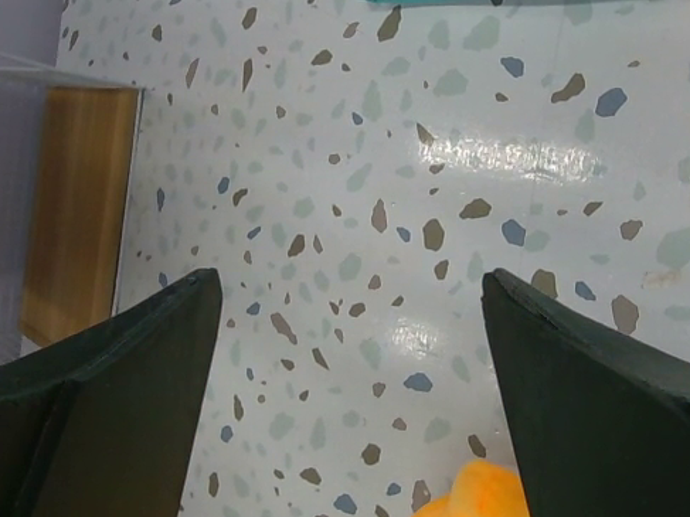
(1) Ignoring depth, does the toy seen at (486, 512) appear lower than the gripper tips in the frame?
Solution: yes
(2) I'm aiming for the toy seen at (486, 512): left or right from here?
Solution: right
